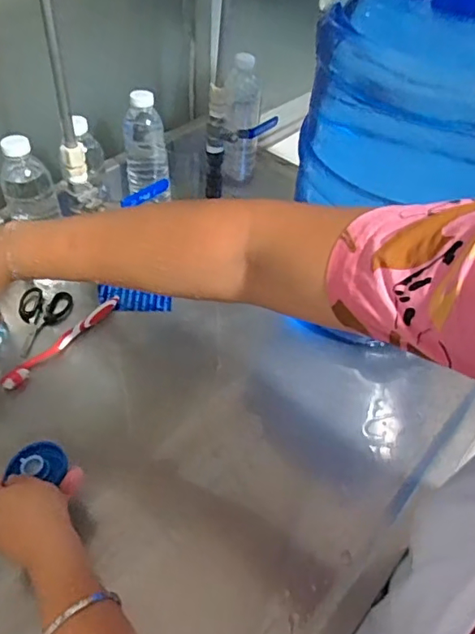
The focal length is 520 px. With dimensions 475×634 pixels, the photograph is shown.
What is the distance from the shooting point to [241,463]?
0.804 metres

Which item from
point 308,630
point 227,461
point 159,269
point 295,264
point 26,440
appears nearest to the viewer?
point 295,264

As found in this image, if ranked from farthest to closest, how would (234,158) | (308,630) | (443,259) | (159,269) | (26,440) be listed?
(234,158) → (26,440) → (308,630) → (159,269) → (443,259)

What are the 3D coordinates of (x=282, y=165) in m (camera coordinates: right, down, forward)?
(0.084, -0.282, 0.967)

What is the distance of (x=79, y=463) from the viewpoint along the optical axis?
740 millimetres

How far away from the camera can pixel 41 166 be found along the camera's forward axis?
0.625m

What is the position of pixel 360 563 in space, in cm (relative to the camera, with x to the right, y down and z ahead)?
(12.8, 25.7, 54.3)

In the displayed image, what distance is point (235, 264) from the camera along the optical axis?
374 millimetres

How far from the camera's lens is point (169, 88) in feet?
2.997

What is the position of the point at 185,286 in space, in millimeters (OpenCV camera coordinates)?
(-40, -24, 400)

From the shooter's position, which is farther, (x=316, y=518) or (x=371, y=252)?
(x=316, y=518)

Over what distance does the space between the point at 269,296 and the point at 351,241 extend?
0.084 metres

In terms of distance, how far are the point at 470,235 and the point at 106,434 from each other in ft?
1.996

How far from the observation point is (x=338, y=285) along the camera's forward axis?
1.048ft

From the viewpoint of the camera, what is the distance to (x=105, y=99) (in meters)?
0.880

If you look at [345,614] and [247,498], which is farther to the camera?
[247,498]

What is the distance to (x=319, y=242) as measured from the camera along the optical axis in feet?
1.133

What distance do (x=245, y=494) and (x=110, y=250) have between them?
0.535 metres

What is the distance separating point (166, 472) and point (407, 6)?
2.161ft

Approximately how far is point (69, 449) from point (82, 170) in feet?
1.251

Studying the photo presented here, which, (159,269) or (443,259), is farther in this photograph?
(159,269)

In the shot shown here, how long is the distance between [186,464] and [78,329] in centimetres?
27.3

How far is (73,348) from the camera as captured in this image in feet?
2.171
